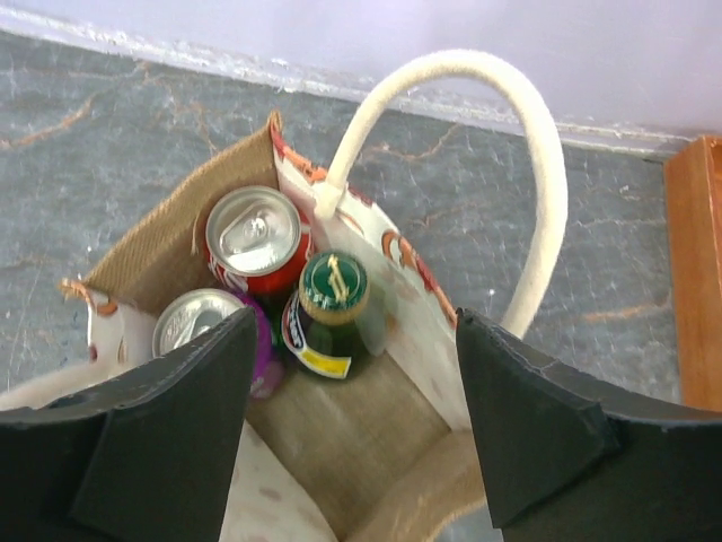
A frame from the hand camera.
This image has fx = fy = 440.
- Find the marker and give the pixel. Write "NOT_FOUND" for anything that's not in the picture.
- NOT_FOUND
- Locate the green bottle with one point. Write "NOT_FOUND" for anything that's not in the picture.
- [333, 288]
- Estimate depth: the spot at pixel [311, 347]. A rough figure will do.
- 221 millimeters.
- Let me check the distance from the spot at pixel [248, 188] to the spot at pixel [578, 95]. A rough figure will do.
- 302 millimeters.
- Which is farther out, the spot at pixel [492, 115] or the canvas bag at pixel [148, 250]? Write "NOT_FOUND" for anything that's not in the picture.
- The spot at pixel [492, 115].
